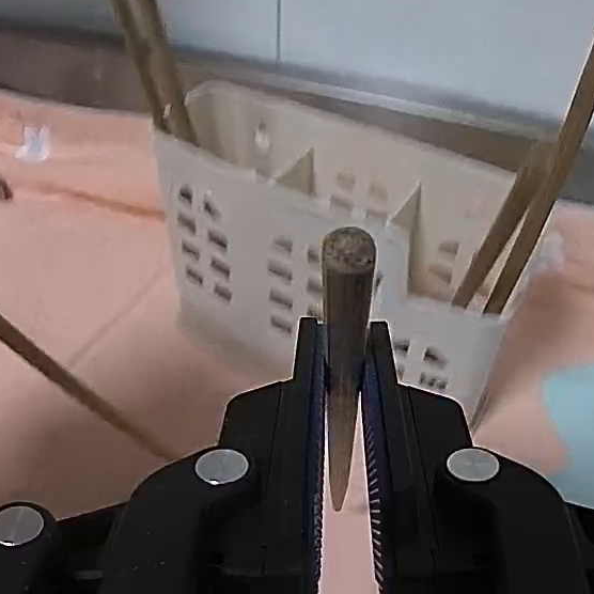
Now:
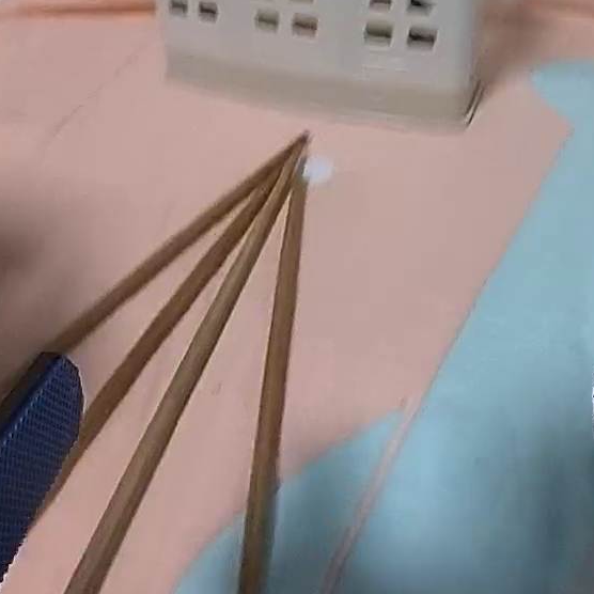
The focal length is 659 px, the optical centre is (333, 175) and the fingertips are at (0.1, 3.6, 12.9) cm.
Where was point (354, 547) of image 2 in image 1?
out of view
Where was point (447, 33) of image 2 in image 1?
[457, 385]
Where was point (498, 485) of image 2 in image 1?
out of view
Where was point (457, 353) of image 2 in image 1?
out of view
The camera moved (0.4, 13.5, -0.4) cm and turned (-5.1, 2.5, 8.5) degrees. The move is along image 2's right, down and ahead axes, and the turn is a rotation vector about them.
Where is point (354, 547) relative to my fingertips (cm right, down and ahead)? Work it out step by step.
In image 1: out of view, so can't triangulate
Depth by eye ≈ 18.3 cm
Right of the camera ≈ 0.7 cm
Down from the camera ≈ 11.7 cm
Offset = (right, down, depth) − fingertips = (0.7, 11.7, 18.3) − (0.1, 3.6, 12.9) = (0.6, 8.1, 5.4) cm
Between the fingers? no
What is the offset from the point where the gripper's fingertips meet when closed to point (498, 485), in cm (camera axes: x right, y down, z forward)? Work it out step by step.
In image 1: out of view, so can't triangulate
Depth by eye ≈ 19.6 cm
Right of the camera ≈ 5.5 cm
Down from the camera ≈ 10.3 cm
Offset = (right, down, depth) − fingertips = (5.5, 10.3, 19.6) − (0.1, 3.6, 12.9) = (5.4, 6.7, 6.7) cm
Between the fingers? no
